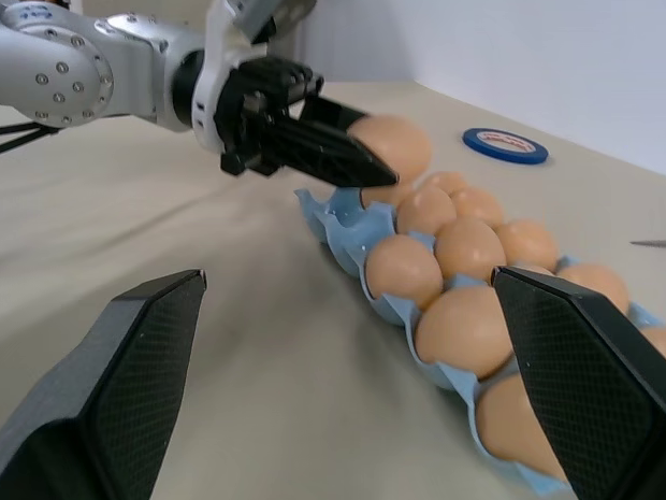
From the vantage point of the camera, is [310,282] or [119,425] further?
[310,282]

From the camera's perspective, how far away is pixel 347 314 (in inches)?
9.99

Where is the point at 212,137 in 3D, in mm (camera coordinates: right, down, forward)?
(-68, -64, 240)

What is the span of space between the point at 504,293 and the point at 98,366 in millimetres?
84

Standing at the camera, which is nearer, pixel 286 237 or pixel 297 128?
pixel 297 128

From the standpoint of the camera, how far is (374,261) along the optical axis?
0.234 metres

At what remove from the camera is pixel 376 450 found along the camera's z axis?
0.182m

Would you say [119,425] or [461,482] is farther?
[461,482]

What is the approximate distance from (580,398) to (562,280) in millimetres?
26

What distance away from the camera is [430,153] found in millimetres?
250

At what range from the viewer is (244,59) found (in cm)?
23.2

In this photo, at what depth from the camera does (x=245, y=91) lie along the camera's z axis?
22.6 centimetres

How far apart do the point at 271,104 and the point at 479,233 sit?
0.456 ft

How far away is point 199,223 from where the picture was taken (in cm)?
31.6

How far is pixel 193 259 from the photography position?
0.277m

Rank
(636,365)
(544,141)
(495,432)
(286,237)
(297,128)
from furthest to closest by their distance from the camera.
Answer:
1. (544,141)
2. (286,237)
3. (297,128)
4. (495,432)
5. (636,365)

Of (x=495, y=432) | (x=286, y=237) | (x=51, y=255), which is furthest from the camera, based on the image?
(x=286, y=237)

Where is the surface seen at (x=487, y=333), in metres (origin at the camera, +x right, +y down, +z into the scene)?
(0.069, 0.038, 0.191)

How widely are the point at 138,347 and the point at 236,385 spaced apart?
0.141m

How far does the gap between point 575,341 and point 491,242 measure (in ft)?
0.604

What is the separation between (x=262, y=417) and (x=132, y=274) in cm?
12.8

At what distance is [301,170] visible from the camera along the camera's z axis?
0.232 meters

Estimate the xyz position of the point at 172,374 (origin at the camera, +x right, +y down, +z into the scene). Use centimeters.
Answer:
(-3.1, 2.4, 8.2)
